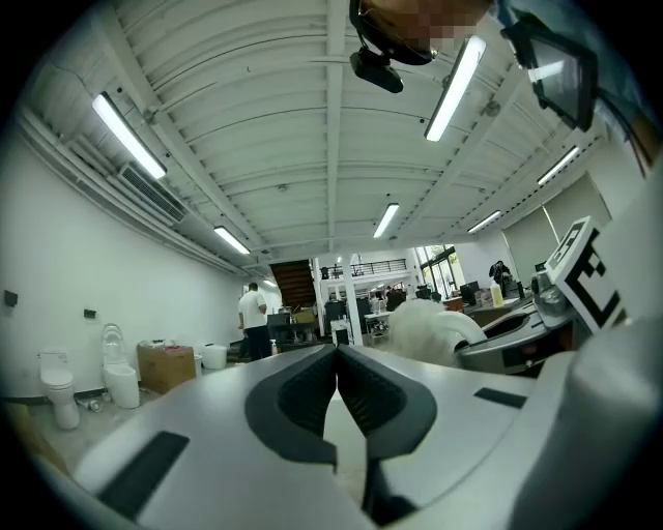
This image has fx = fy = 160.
A string stretched from the spot at pixel (259, 228) to the person at (253, 316) would measure 1.87 m.
A string stretched from the spot at pixel (457, 141) to the spot at pixel (428, 148) would measure 0.47 m.
A string stretched from the spot at pixel (278, 176) to the spot at pixel (238, 221) would measure 1.19 m.
A string stretched from the spot at pixel (343, 255) to the spot at pixel (349, 195) would measure 2.24 m.
Relative to the camera, the spot at pixel (428, 148) sits at a depth of 1.69 m.
The person at (253, 316) has a depth from the camera of 2.59 m.
The camera is separated from the spot at pixel (259, 228) by 3.21 m.
